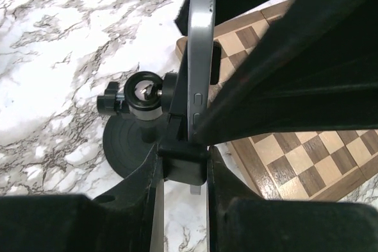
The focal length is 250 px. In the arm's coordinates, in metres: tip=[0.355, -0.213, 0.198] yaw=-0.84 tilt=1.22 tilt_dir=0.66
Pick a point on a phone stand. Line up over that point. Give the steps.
Phone stand: at (145, 95)
Going straight down, the gripper lands at: (188, 152)
Error right in the picture: about -0.028 m
Error up in the picture: about 0.035 m
Picture right, in the arm's axes = (cos(yaw), sin(yaw)) = (cos(-0.84), sin(-0.84)) = (0.667, -0.745)
Picture up, in the arm's axes = (-sin(yaw), cos(yaw)) = (0.745, 0.667)
Move = error right * picture right + error up * picture up = -0.028 * (0.667, -0.745) + 0.035 * (0.745, 0.667) = (0.007, 0.044) m
Goal = tip + move = (0.355, -0.213) + (0.007, 0.044) = (0.362, -0.169) m
Distance to move = sqrt(0.007^2 + 0.044^2) = 0.045 m
Already lined up (within 0.02 m)? 0.045 >= 0.02, so no
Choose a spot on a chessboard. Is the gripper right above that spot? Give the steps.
Chessboard: at (300, 150)
Going straight down, the gripper lands at: (188, 152)
Error right in the picture: about 0.169 m
Error up in the picture: about 0.040 m
Picture right, in the arm's axes = (cos(yaw), sin(yaw)) = (cos(-0.84), sin(-0.84)) = (0.667, -0.745)
Picture up, in the arm's axes = (-sin(yaw), cos(yaw)) = (0.745, 0.667)
Move = error right * picture right + error up * picture up = 0.169 * (0.667, -0.745) + 0.040 * (0.745, 0.667) = (0.143, -0.099) m
Goal = tip + move = (0.355, -0.213) + (0.143, -0.099) = (0.498, -0.312) m
Distance to move = sqrt(0.143^2 + (-0.099)^2) = 0.174 m
Lined up (within 0.02 m)? 0.174 >= 0.02, so no
